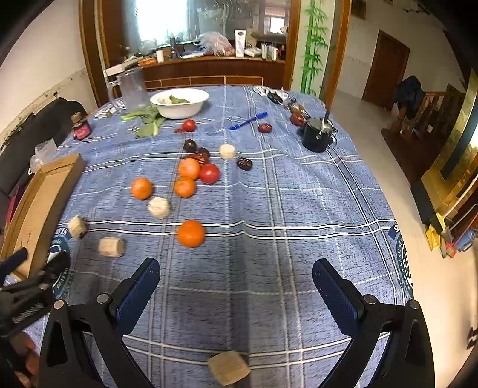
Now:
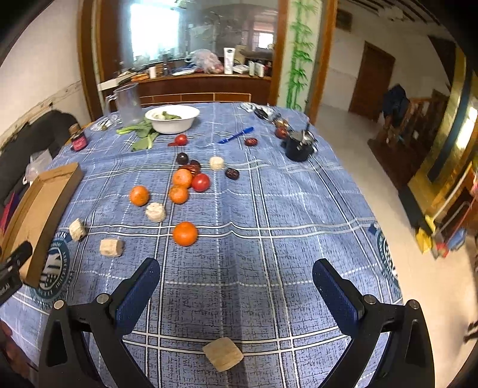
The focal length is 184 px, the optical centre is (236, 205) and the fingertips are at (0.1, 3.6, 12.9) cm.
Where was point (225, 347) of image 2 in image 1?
[231, 363]
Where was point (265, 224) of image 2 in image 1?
[280, 223]
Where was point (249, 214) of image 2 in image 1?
[263, 211]
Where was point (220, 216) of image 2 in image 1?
[231, 212]
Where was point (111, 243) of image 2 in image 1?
[112, 243]
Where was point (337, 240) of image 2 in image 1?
[356, 243]
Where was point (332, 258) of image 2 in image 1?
[350, 264]
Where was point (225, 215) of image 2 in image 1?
[236, 212]
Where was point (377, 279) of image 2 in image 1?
[393, 289]
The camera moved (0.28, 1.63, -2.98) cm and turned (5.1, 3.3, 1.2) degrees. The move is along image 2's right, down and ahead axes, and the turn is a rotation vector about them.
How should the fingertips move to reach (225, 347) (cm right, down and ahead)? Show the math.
Match in image 1: (231, 363)
Lens distortion: too large to triangulate
Estimated depth: about 13.4 cm
Right of the camera: about -1.0 cm
Down from the camera: about 13.4 cm
Offset = (right, down, depth) - fingertips = (-1.0, 13.4, 13.4) - (0.1, 3.6, 12.9) = (-1.1, 9.8, 0.5) cm
Is that point where the fingertips would close? no
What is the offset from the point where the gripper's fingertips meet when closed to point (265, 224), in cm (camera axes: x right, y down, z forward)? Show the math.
Match in image 1: (280, 223)
Lens distortion: small
With the camera's turn undone = (280, 223) rotated by (-5.1, -3.3, -1.2) degrees = (270, 239)
Parallax in y = 239 - 224 = 15 px
Pixels from centre = 239 - 205 = 34 px
Depth = (focal length * move down - pixels from centre * move ahead) / parallax = (184 * 1.63 - 34 * (-2.98)) / 15 = (299.92 - (-101.32)) / 15 = 401.24 / 15 = 26.7 cm
Right of the camera = (x - centre x) * depth / focal length = (265 - 236) * 26.7 / 184 = 4.2 cm
Down from the camera = (y - centre y) * depth / focal length = (224 - 205) * 26.7 / 184 = 2.8 cm
Offset = (right, down, depth) - fingertips = (4.2, 2.8, 26.7) - (0.1, 3.6, 12.9) = (4.1, -0.8, 13.8) cm
Is that point where the fingertips would close? no
